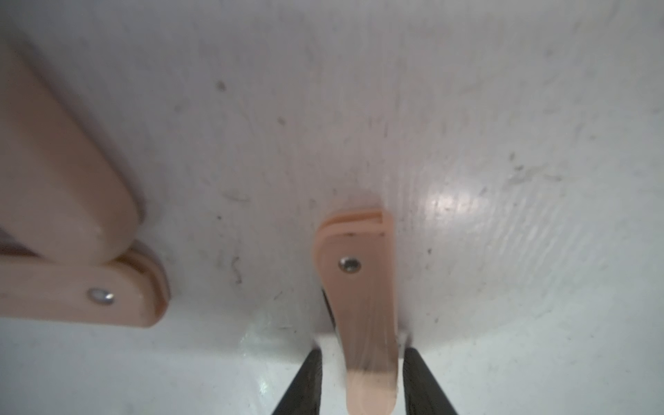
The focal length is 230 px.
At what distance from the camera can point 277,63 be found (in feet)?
0.138

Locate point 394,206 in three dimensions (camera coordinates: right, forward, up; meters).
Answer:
(0.012, 0.058, 0.003)

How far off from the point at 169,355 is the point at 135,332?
0.60 inches

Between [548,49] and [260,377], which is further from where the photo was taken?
[260,377]

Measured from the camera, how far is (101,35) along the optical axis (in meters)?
0.039

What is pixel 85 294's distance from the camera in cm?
5.9

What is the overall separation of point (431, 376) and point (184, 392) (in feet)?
0.343

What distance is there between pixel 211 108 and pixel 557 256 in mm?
98

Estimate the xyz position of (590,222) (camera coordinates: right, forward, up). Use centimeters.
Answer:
(6.7, 6.4, -0.1)

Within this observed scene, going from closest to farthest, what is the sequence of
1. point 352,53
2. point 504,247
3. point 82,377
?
point 352,53 < point 504,247 < point 82,377

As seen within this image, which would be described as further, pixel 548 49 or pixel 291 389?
pixel 291 389

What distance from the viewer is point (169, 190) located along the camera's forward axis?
0.053 m

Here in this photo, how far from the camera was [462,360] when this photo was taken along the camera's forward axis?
9.9 cm

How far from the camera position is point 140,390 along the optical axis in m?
0.099

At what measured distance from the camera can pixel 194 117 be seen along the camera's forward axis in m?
0.046

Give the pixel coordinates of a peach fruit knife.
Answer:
[353, 287]

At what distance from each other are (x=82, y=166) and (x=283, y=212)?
1.51 inches

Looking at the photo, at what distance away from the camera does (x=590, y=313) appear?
0.087 meters
